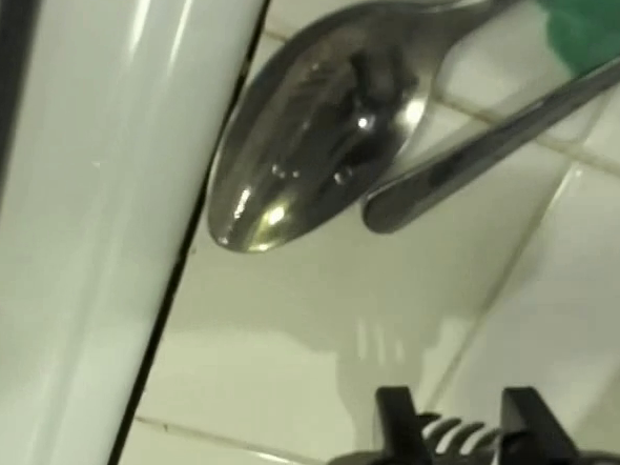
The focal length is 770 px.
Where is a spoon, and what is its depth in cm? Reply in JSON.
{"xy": [330, 109], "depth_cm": 15.5}
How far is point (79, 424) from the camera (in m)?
0.23
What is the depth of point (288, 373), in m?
0.22
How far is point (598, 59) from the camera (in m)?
0.16
